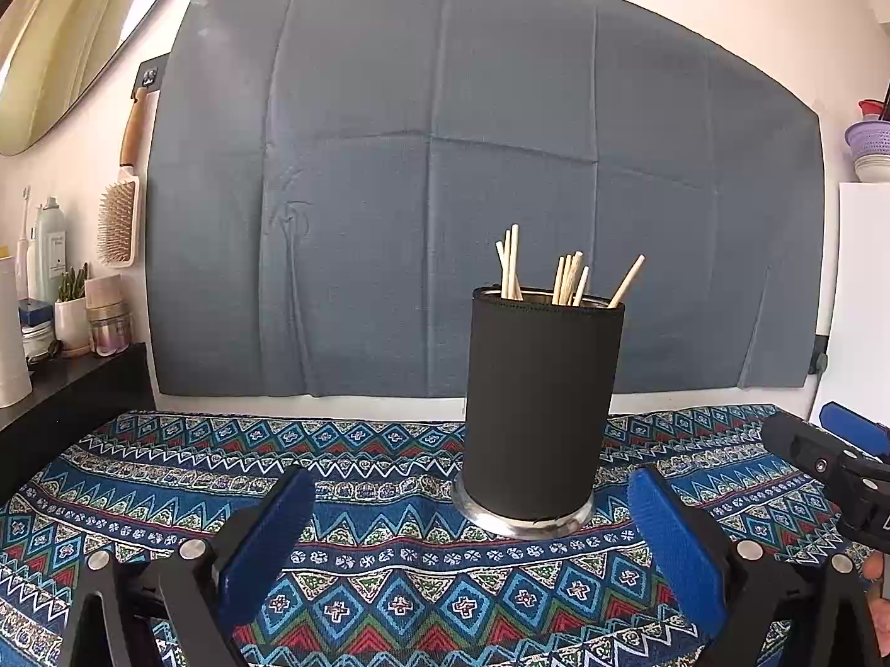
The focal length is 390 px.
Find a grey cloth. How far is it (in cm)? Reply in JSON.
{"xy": [357, 120], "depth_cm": 36.7}
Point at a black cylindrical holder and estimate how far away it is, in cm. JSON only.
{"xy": [542, 361], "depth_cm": 22.6}
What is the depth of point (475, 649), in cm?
16.0
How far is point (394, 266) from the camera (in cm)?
42.3
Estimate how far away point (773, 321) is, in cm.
54.4
